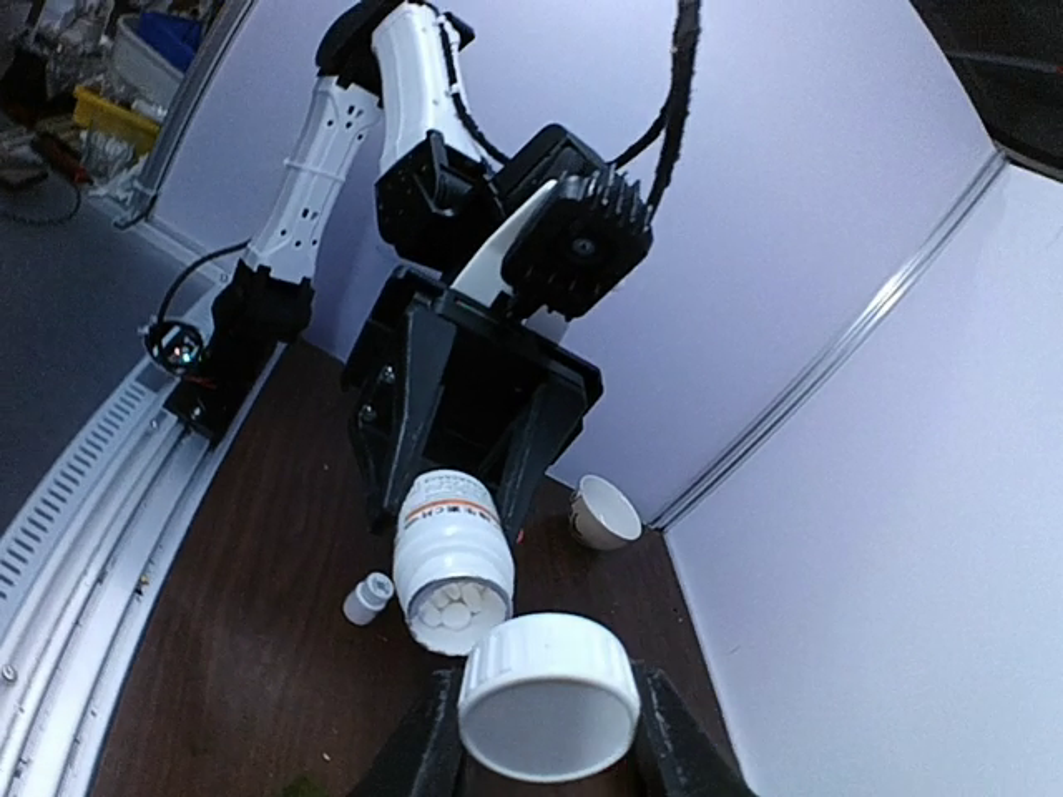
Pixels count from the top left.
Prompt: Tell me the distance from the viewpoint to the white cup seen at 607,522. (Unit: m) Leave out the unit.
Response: 0.812

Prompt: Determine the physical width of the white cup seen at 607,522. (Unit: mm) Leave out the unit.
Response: 101

